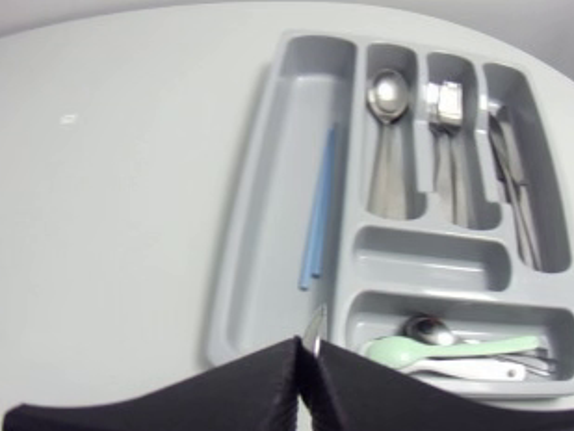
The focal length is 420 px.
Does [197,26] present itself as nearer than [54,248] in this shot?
No

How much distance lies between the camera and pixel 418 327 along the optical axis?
0.29 m

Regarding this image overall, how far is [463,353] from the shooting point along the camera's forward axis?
0.28m

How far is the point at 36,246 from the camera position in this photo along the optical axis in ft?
1.19

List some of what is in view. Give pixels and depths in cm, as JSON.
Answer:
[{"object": "green-handled spoon", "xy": [465, 350], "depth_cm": 28.4}, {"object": "organizer", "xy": [262, 203], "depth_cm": 36.6}, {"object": "blue stick", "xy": [318, 203], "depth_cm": 36.9}]

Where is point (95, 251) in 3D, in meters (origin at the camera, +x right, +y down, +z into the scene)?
(-0.174, 0.031, 0.356)

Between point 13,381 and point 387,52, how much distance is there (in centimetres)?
49.1

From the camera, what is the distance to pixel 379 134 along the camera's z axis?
417 mm

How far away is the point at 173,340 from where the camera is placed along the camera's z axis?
309mm

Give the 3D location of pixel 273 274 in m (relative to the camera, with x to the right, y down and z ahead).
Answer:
(-0.011, 0.047, 0.338)

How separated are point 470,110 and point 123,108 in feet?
1.28

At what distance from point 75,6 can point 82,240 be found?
493 millimetres

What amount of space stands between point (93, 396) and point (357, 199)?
25.8cm

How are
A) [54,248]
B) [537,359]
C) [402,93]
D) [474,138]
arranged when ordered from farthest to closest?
[402,93] > [474,138] > [54,248] > [537,359]

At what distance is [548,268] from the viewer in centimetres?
31.7

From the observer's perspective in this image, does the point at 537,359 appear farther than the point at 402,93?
No

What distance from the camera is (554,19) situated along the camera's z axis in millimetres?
568

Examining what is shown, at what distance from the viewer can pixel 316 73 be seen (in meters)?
0.47
